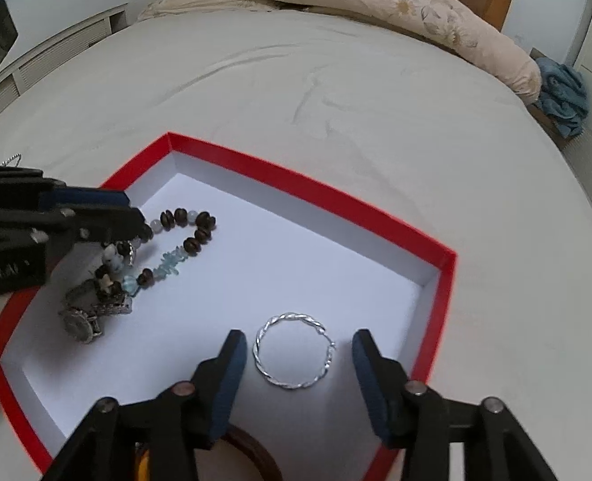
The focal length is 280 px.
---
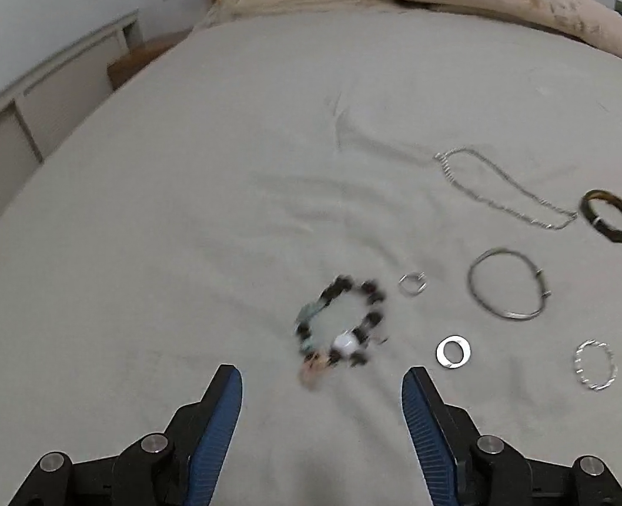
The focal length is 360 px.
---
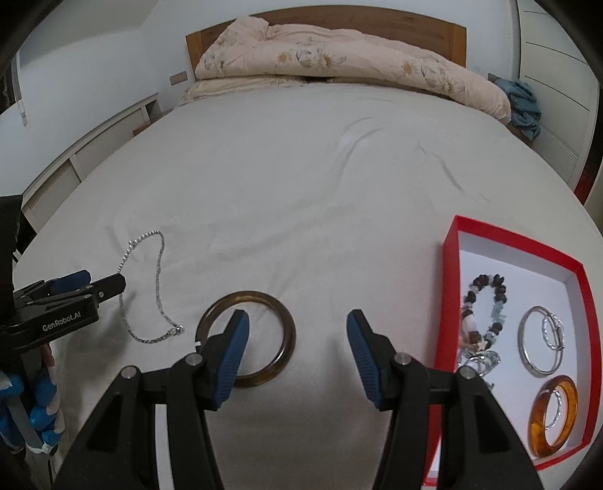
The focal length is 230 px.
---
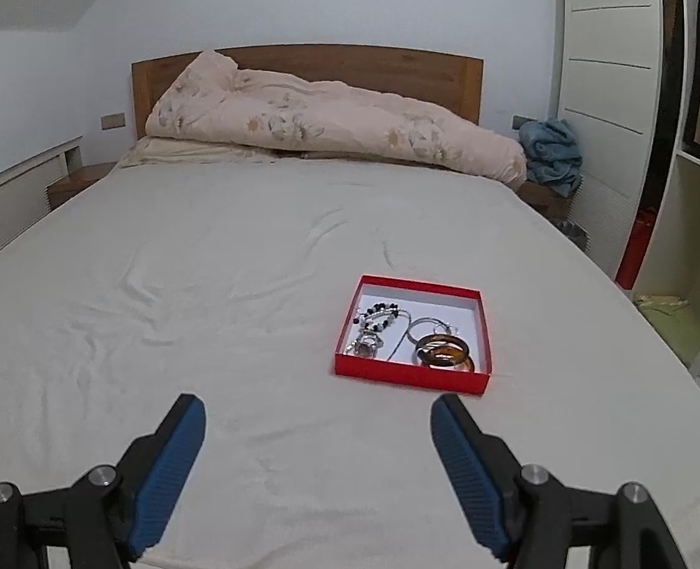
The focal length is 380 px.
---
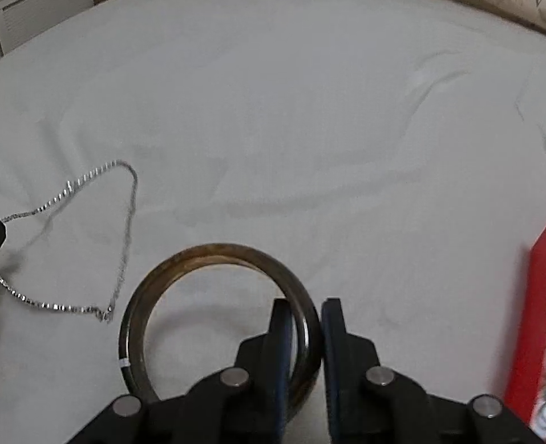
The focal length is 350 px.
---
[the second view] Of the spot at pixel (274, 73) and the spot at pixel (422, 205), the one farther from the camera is the spot at pixel (274, 73).
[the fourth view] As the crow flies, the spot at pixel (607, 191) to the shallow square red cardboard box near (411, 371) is 153.0 cm.
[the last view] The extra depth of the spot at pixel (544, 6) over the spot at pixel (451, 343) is 46.8 cm.
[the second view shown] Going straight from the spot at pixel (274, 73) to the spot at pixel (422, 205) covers 44.2 cm.
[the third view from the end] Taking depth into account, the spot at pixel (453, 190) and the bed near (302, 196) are 20.4 cm apart.
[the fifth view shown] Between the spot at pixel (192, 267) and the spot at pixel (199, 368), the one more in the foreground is the spot at pixel (192, 267).
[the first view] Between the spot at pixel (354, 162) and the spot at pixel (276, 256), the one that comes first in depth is the spot at pixel (276, 256).
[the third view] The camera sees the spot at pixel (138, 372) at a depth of 6.2 cm.
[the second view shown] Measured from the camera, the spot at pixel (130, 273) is 29.7 cm away.
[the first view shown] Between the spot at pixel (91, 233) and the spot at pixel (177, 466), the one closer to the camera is the spot at pixel (177, 466).
